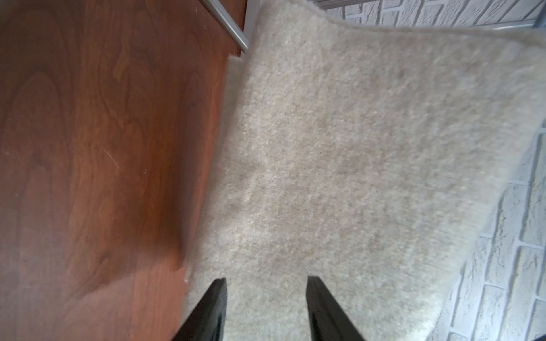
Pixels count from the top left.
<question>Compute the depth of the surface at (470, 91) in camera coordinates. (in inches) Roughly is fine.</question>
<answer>~4 inches</answer>
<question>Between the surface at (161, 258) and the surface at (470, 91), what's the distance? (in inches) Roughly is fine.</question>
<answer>~12 inches</answer>
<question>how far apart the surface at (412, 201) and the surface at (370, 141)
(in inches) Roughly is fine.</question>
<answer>~2 inches</answer>
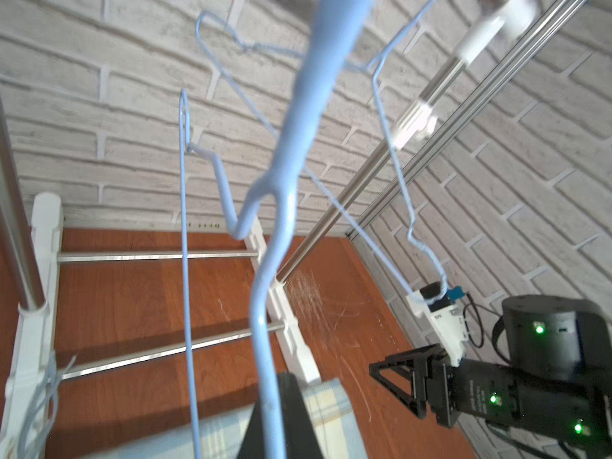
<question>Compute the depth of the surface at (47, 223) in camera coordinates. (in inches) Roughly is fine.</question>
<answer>~14 inches</answer>
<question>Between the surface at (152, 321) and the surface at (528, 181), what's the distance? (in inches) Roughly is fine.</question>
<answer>~31 inches</answer>
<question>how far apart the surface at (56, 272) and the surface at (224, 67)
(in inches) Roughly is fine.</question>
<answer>~14 inches</answer>
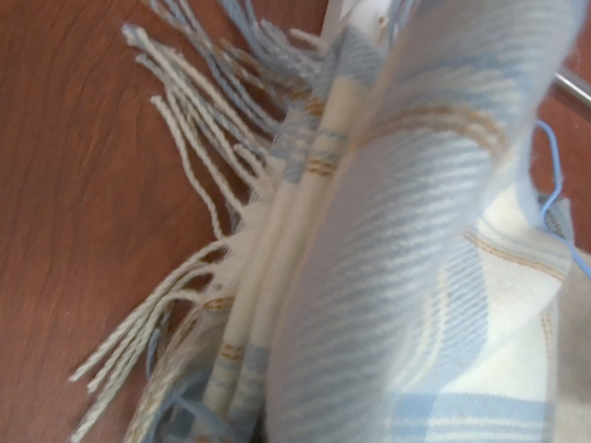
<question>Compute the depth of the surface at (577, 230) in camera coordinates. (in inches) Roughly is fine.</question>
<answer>~12 inches</answer>
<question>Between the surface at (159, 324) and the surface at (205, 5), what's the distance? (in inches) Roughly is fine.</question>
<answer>~7 inches</answer>
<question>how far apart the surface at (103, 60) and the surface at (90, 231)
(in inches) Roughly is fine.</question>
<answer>~3 inches</answer>
